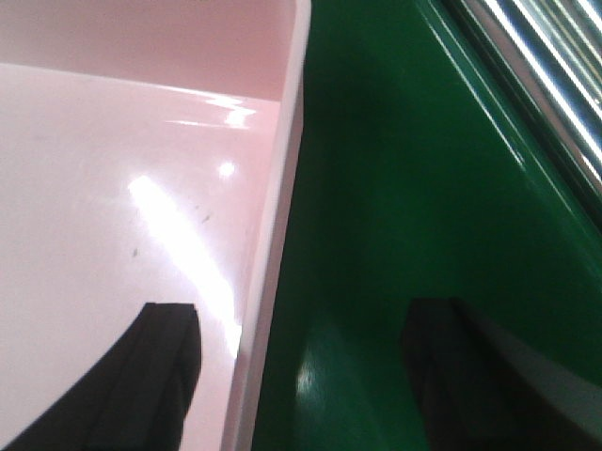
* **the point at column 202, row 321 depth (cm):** 23.4
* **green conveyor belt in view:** Yep.
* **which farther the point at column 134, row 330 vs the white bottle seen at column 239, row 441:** No white bottle in view.
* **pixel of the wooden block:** Not visible.
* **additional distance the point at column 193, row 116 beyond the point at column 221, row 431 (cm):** 3.4
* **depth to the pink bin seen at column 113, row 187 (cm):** 24.2
